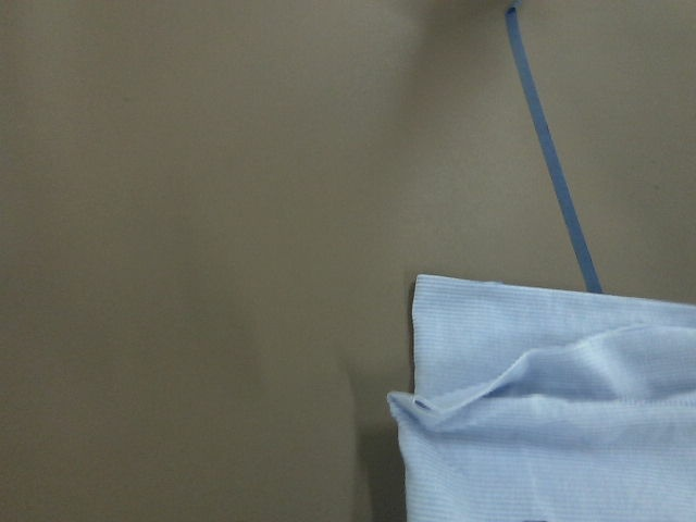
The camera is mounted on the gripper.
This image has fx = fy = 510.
Q: Check whether the surface at (x=498, y=21) lies at a greater depth than the surface at (x=38, y=208). (Y/N)
A: Y
Q: How much further away from here is the surface at (x=671, y=16) than the surface at (x=137, y=65), in centimeters?
A: 7.5cm
Q: How far off is the surface at (x=522, y=112) from whoever took this picture, in centimeters?
A: 35.5cm
